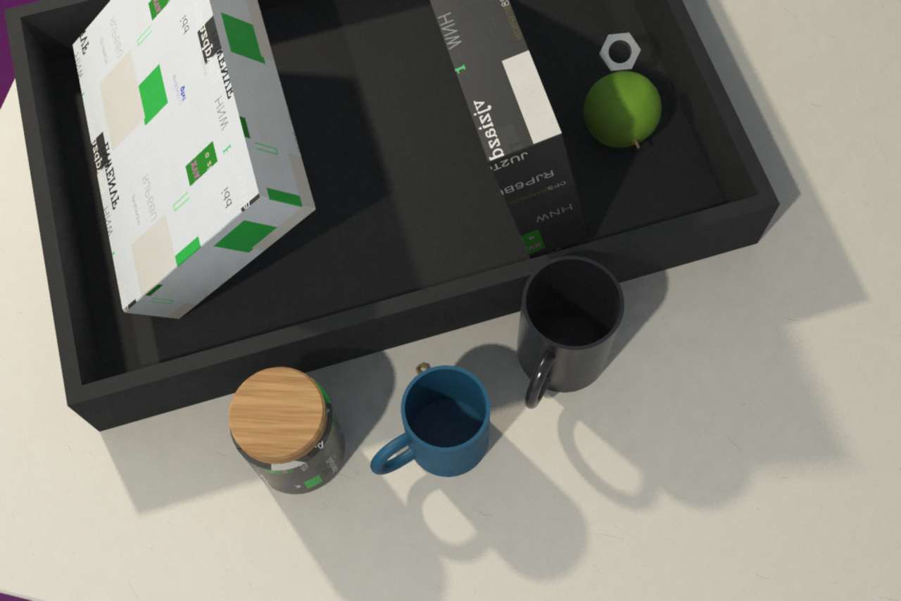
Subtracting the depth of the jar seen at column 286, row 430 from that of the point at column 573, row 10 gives 0.271 m.
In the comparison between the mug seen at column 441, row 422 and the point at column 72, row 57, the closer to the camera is the mug seen at column 441, row 422.
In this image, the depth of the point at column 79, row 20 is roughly 0.984 m.
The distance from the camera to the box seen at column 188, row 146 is 0.839 m.
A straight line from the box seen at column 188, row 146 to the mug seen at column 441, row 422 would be 0.308 m long.
